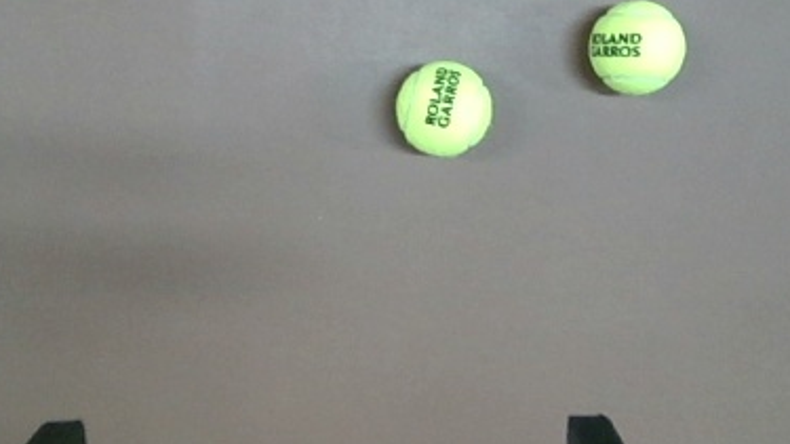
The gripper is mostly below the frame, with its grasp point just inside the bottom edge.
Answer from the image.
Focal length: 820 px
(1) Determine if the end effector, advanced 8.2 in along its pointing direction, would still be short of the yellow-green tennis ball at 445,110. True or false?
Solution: true
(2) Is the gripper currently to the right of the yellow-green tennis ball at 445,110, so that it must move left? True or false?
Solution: false
